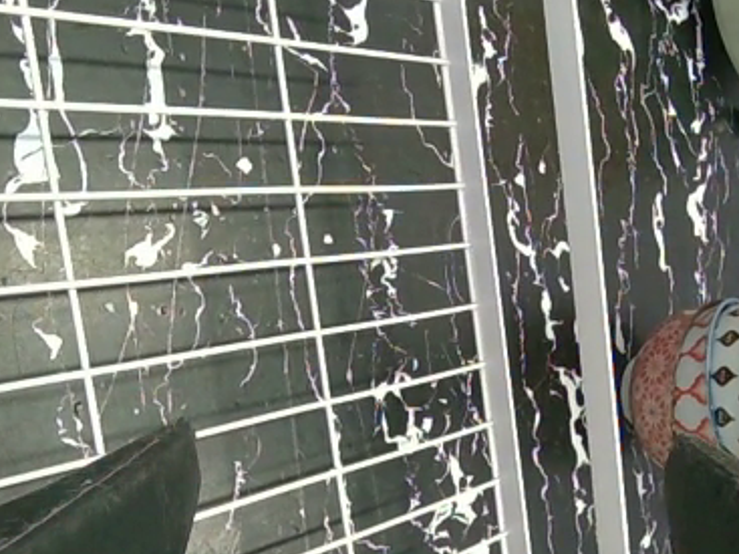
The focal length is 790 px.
### How far off is the surface at (x=619, y=375) from whoever took this picture?
482 millimeters

### What's the straight distance from the surface at (x=435, y=458) over to the surface at (x=729, y=315)?
184 millimeters

### Distance of the surface at (x=729, y=315) from the lens?
421 millimeters

### How far away from the viewer does the surface at (x=1, y=293) sit?
267 millimeters

### Please tell me the depth of the surface at (x=425, y=184) as seen from the camera.
389 millimeters

